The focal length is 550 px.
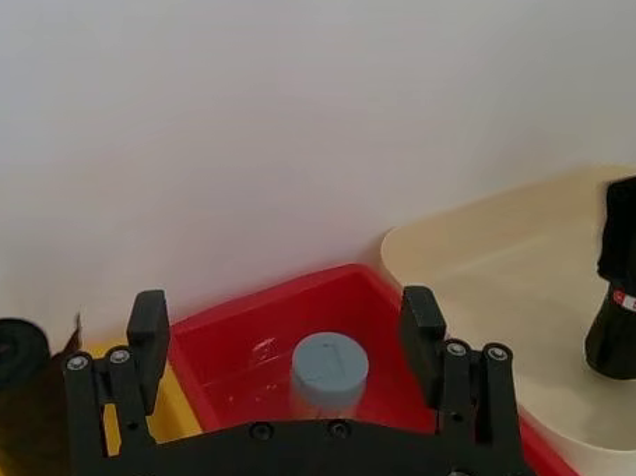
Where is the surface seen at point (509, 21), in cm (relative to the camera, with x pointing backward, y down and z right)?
(-47.4, -18.1, 15.9)

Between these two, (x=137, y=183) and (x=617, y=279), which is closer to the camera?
(x=137, y=183)

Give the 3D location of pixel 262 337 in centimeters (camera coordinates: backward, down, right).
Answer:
(-47.1, 8.6, -4.9)

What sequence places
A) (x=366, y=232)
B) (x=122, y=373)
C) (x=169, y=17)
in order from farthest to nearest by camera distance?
(x=366, y=232), (x=169, y=17), (x=122, y=373)

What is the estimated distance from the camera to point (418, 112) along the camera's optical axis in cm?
47.3

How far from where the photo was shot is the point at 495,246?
62.4cm

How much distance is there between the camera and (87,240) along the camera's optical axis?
355 millimetres

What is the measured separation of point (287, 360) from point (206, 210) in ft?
0.56

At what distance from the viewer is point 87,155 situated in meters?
0.33

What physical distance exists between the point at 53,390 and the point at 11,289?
11.4 cm

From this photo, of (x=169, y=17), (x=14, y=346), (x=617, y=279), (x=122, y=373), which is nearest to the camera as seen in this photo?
(x=122, y=373)

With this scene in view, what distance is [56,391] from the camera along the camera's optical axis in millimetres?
262

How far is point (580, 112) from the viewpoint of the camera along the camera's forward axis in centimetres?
60.6

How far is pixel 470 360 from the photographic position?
153 millimetres

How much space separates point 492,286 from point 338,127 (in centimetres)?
28.4

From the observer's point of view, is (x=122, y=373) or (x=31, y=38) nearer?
(x=122, y=373)

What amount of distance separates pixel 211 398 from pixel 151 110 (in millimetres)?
239

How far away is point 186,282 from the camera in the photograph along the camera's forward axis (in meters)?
0.42

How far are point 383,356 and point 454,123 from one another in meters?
0.22

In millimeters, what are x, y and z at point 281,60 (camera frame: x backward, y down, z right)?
(-371, -119, -25)

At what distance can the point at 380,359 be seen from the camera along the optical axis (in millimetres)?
492

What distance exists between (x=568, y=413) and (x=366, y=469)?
1.429ft

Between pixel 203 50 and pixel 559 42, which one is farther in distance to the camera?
pixel 559 42
